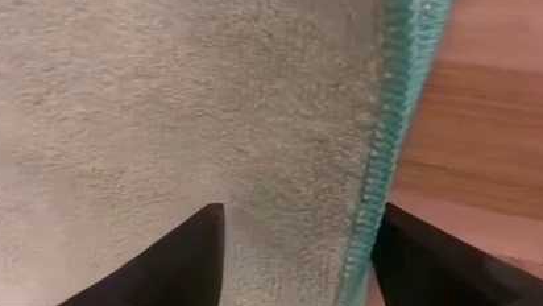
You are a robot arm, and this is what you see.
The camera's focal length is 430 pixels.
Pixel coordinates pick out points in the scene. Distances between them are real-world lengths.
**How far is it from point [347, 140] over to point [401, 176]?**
18 millimeters

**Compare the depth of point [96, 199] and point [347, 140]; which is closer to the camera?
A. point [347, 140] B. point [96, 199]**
A

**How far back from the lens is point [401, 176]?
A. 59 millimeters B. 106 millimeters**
B

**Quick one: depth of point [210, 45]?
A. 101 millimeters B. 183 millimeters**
A

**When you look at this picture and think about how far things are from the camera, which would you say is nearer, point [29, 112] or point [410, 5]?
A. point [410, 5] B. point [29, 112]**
A

